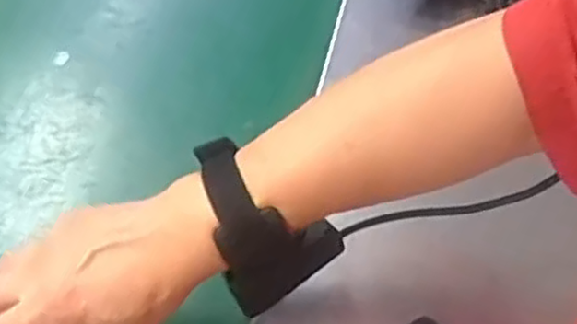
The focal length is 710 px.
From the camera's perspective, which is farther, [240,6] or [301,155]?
[240,6]

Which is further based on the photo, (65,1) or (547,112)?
(65,1)

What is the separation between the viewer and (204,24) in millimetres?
579

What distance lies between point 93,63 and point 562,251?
1.317 feet

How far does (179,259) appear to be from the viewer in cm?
35.5

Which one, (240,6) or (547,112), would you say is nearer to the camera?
(547,112)

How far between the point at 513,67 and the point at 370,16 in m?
0.268

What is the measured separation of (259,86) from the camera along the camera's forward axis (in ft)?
1.815

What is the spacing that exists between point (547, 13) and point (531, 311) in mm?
354

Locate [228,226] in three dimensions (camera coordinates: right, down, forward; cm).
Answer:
(-3.0, 3.3, 34.9)

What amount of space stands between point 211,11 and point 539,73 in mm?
328

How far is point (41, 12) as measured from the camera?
58.6 centimetres

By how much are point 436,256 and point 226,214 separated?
12.32 inches

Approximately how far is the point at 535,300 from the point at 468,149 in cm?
29.8

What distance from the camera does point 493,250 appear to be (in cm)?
59.9

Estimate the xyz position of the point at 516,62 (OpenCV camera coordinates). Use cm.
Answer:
(10.1, -4.3, 32.5)

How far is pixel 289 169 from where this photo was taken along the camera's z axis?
13.86 inches

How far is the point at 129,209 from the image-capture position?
37.4 cm

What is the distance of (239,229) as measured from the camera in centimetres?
34.9

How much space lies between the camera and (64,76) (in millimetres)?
549

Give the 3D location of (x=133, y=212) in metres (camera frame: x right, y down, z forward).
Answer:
(-0.082, 0.027, 0.372)
